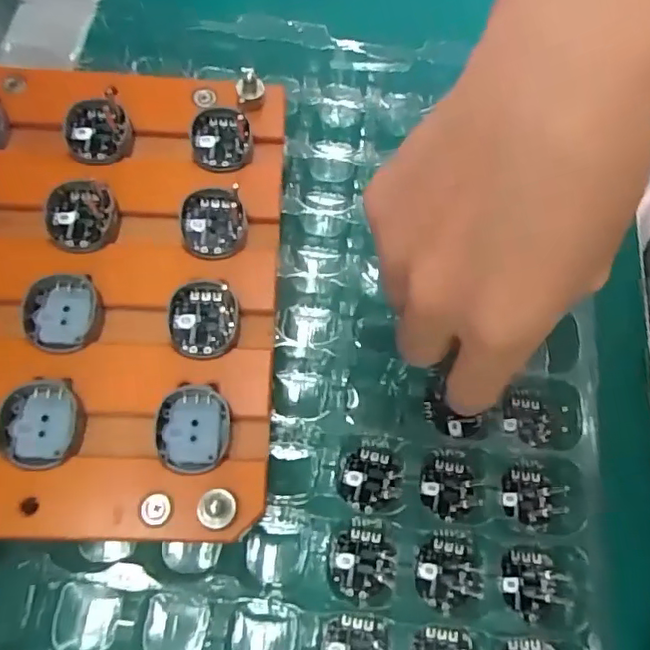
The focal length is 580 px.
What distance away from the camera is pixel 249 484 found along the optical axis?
19.8 cm

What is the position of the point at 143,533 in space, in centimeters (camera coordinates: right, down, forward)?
(-5.9, 6.8, 18.8)

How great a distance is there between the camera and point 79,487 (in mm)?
193

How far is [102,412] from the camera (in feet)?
0.671

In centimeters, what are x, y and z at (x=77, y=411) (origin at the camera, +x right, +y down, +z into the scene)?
(-8.6, 3.0, 20.2)

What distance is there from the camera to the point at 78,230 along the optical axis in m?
0.223

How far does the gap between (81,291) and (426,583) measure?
6.78 inches

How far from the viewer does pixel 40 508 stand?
0.190 metres

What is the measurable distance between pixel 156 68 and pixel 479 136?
0.685 ft

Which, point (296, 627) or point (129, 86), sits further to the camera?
point (129, 86)

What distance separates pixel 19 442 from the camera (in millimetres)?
196

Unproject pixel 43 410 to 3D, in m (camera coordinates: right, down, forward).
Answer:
(-0.097, 0.029, 0.199)

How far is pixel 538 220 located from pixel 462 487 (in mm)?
122

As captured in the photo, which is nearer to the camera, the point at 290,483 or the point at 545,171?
the point at 545,171

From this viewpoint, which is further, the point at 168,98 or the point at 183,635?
the point at 168,98

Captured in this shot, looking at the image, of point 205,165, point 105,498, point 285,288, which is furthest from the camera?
point 285,288

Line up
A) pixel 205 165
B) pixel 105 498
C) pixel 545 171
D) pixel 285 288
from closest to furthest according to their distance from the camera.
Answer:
pixel 545 171 < pixel 105 498 < pixel 205 165 < pixel 285 288

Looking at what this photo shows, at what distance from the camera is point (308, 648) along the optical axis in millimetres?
214

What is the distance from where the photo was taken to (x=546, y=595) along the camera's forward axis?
0.224 m

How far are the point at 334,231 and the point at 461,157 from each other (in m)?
0.114

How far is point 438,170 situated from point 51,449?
15.6 cm

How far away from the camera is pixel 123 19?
31.2 centimetres
